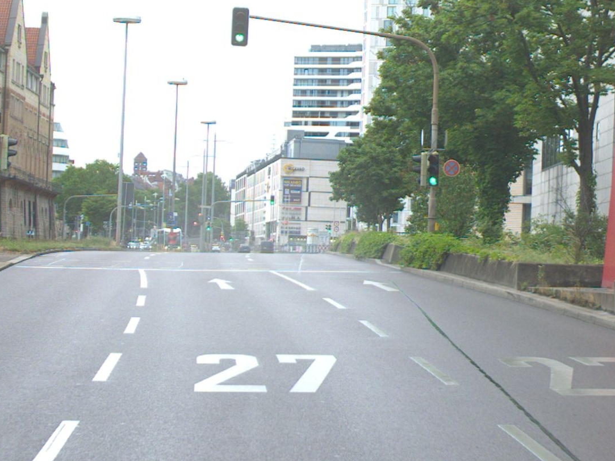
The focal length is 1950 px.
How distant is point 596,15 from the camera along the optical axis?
40.9 m

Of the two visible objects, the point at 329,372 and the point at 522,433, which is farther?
the point at 329,372

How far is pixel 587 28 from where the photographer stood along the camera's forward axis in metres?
42.4

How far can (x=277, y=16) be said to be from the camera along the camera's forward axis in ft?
162

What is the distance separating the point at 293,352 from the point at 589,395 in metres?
4.79

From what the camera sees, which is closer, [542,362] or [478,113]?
[542,362]

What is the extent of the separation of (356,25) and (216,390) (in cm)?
3435

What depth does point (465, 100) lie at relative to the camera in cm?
5695

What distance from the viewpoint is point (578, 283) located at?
33034 millimetres

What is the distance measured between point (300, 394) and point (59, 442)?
349cm

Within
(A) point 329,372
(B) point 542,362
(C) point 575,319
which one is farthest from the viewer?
(C) point 575,319

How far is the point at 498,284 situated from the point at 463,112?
2235 centimetres

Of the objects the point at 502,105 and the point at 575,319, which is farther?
the point at 502,105

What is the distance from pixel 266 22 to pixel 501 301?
65.8ft

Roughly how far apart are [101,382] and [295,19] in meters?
33.9

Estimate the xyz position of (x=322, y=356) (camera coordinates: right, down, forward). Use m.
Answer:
(0.15, 1.25, 19.46)

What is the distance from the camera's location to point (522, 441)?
12.7m

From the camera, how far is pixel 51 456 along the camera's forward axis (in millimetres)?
11658

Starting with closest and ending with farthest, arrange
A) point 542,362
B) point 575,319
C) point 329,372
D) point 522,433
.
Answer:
point 522,433 < point 329,372 < point 542,362 < point 575,319

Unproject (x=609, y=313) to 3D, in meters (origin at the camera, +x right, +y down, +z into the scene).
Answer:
(4.01, 1.10, 25.83)

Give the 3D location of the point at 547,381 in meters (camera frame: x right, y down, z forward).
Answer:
(2.12, 1.32, 17.13)

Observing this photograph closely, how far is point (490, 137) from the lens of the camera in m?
57.1

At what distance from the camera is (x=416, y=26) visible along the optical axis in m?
57.3
